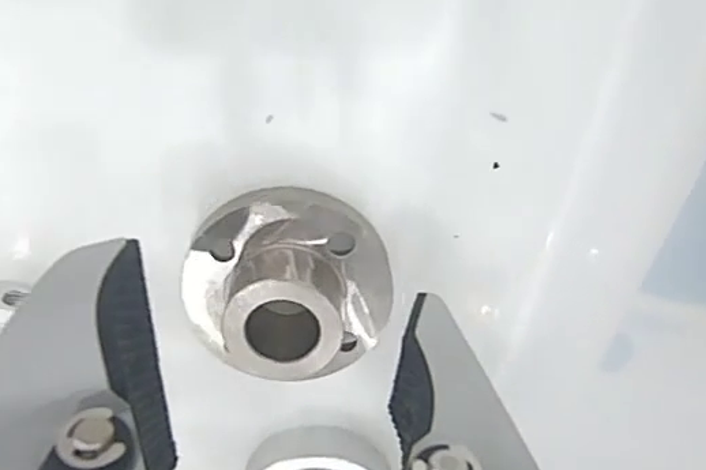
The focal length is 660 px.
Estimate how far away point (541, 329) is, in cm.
18.3
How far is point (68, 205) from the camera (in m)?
0.174
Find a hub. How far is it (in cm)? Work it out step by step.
Pixel: (295, 266)
Edge pixels: (181, 284), (391, 284)
Size in pixels = 391 − 181 = 210 px
True size ≈ 5.4 cm
Depth = focal length × true size / size in pixels = 660 × 5.4 / 210 = 17.0 cm
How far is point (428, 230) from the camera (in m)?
0.170
